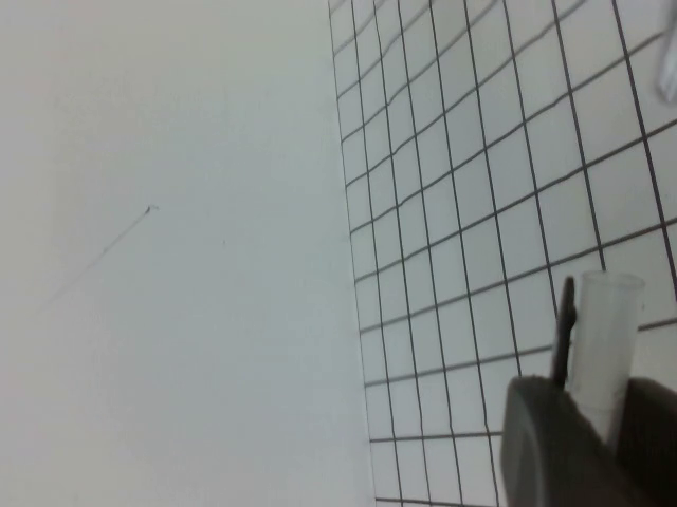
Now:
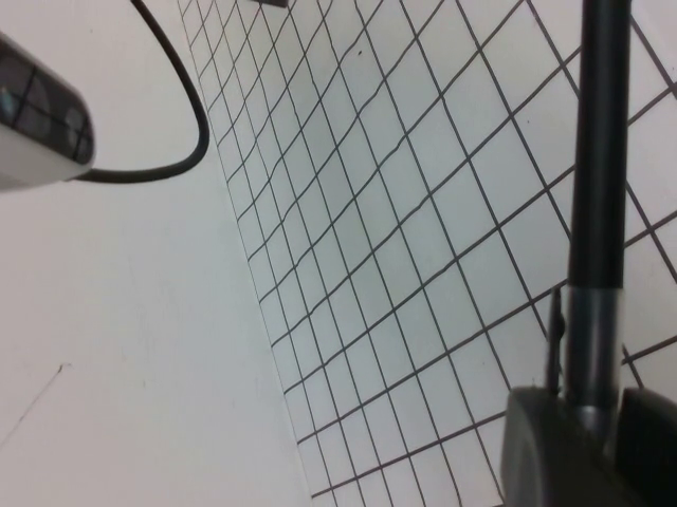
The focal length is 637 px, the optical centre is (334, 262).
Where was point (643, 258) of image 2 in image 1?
out of view
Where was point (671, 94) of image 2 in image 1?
out of view
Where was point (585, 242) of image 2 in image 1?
moved
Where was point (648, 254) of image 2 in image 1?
out of view
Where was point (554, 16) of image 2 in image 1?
out of view
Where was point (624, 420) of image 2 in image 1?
on the gripper
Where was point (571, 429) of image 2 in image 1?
on the gripper
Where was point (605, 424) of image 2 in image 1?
on the gripper
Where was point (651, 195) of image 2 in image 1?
out of view
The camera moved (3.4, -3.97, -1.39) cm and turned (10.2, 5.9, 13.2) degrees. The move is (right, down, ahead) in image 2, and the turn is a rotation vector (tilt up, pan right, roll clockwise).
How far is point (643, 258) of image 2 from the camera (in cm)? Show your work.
Match in image 1: out of view, so can't triangulate
Depth by eye: about 33.9 cm
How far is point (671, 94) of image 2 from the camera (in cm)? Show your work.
Match in image 1: out of view, so can't triangulate
Depth by eye: about 32.2 cm
